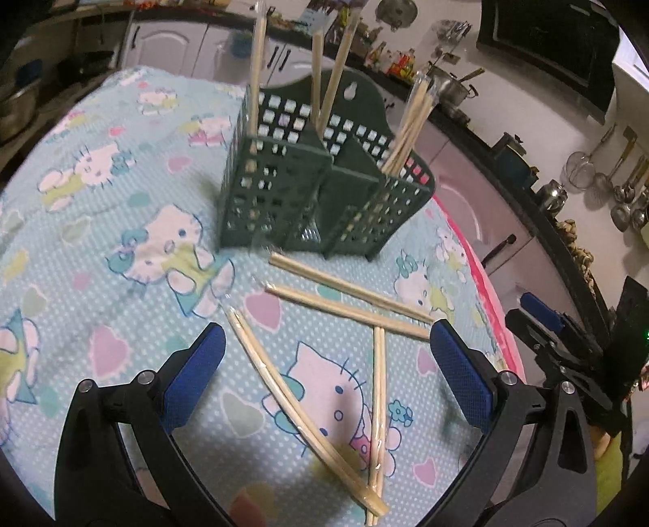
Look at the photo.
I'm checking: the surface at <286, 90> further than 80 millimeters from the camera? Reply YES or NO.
YES.
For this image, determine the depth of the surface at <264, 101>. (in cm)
17.4 centimeters.
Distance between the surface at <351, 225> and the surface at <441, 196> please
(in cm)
55.1 centimeters.
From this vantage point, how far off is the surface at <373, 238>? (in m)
0.258 meters.
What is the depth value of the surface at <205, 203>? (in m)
0.221 meters.
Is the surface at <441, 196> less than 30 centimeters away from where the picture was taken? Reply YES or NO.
NO.
